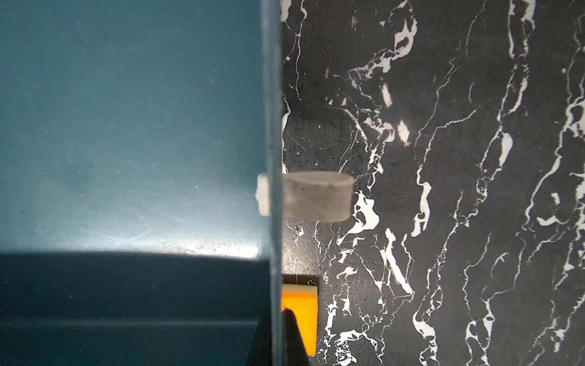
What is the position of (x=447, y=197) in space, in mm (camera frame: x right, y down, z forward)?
(148, 13, 242)

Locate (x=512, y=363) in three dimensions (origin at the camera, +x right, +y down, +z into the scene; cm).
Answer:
(23.9, 18.3, 27.8)

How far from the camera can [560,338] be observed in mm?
266

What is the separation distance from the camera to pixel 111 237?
137 mm

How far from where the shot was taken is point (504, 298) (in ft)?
0.857

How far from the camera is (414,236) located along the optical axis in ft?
0.832

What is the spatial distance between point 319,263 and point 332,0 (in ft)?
0.770

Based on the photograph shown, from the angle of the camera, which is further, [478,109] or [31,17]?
[478,109]

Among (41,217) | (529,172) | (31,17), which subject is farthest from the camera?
(529,172)

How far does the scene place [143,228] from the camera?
0.137m

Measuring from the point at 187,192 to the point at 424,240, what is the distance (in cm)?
23.1

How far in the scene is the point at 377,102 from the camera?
0.743 feet

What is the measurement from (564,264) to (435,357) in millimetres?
153

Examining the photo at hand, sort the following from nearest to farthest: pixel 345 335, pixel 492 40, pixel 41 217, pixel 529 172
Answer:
pixel 41 217, pixel 492 40, pixel 529 172, pixel 345 335

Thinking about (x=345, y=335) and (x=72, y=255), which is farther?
(x=345, y=335)

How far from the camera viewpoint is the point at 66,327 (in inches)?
5.63

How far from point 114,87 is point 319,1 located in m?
0.177

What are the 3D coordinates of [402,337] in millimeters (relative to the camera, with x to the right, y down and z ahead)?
(123, 162, 282)

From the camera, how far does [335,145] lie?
9.40 inches

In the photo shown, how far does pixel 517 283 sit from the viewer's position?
256 millimetres

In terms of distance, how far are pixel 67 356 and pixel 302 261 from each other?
0.643 ft

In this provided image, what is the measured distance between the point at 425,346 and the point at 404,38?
0.300m
